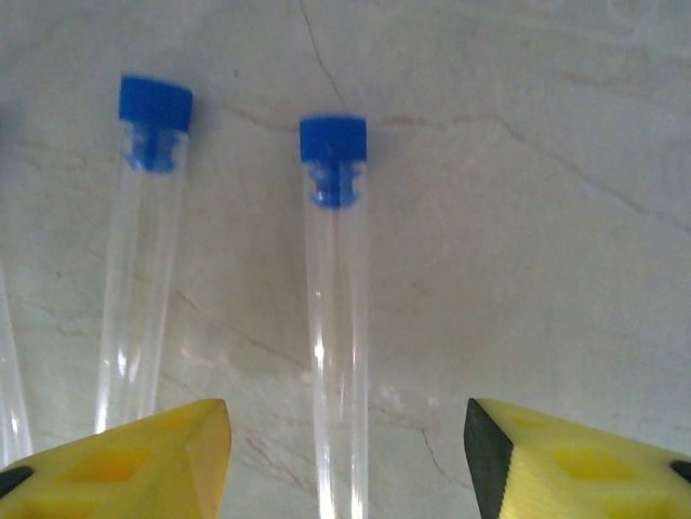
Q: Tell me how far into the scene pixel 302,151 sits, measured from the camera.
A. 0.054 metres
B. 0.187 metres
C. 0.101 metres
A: C. 0.101 metres
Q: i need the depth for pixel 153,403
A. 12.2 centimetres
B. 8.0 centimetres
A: A. 12.2 centimetres
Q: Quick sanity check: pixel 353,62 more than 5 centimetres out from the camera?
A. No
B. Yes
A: B. Yes
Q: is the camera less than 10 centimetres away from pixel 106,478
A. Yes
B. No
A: A. Yes
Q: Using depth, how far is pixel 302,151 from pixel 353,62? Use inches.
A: 1.0 inches.
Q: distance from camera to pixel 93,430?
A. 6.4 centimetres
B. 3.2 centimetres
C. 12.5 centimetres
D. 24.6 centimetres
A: C. 12.5 centimetres
